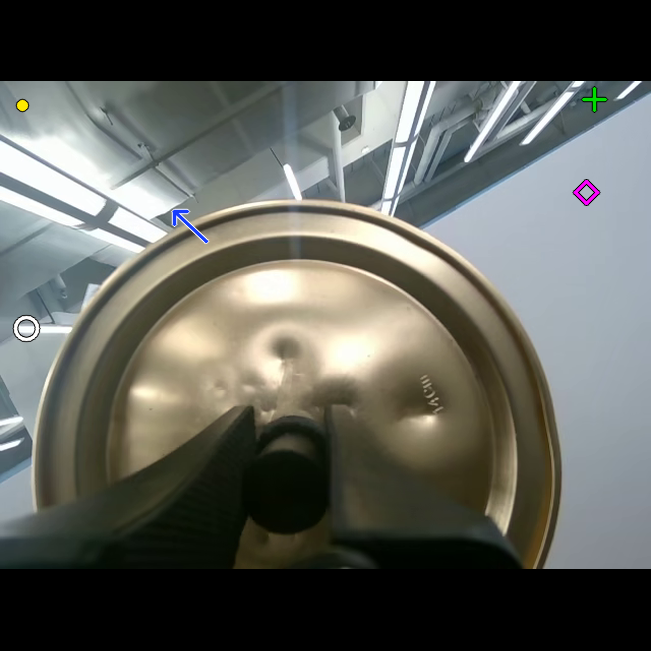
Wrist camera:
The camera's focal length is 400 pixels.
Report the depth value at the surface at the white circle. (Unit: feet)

about 9.8 feet

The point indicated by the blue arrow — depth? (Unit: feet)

about 9.8 feet

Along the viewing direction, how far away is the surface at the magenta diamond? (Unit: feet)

about 1.5 feet

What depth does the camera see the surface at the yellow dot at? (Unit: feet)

about 5.8 feet

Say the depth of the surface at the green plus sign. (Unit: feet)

about 11.5 feet

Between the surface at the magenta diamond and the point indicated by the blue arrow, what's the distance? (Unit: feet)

about 9.9 feet

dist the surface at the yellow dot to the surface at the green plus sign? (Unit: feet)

about 13.9 feet

